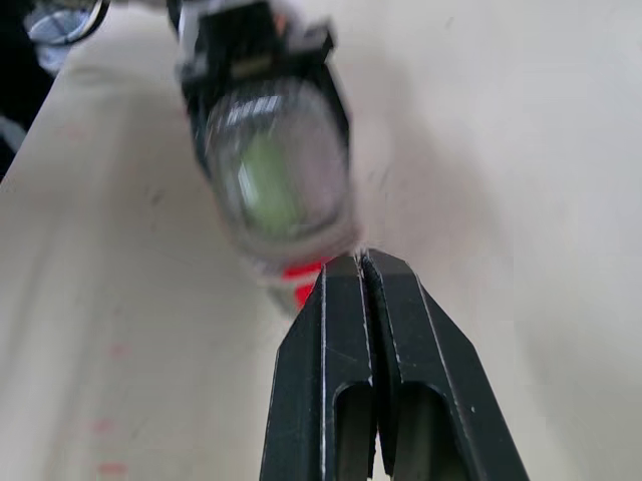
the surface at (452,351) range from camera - 6.4 cm
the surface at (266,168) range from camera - 12.9 cm
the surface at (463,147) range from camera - 24.2 cm
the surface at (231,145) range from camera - 13.2 cm
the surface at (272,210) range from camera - 12.8 cm
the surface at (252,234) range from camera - 13.0 cm
